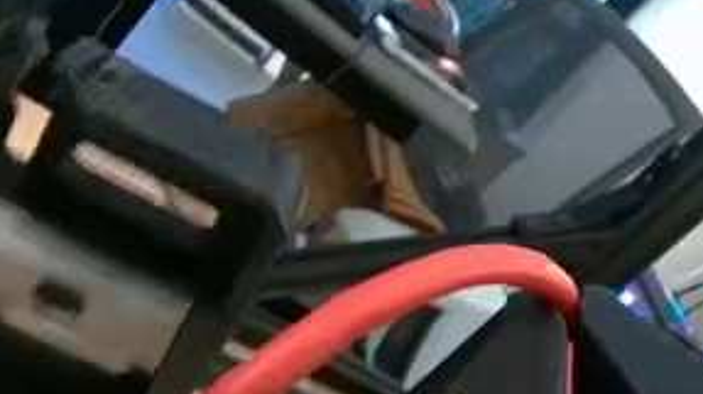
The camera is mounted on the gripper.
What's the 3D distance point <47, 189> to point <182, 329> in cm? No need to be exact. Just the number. 3
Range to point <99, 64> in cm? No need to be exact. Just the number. 12
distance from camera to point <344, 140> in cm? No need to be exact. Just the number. 126
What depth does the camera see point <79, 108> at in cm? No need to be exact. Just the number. 12
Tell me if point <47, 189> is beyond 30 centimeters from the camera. no
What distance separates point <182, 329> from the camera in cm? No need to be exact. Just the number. 13
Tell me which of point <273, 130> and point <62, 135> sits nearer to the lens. point <62, 135>
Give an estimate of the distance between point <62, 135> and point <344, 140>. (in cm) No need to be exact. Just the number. 114
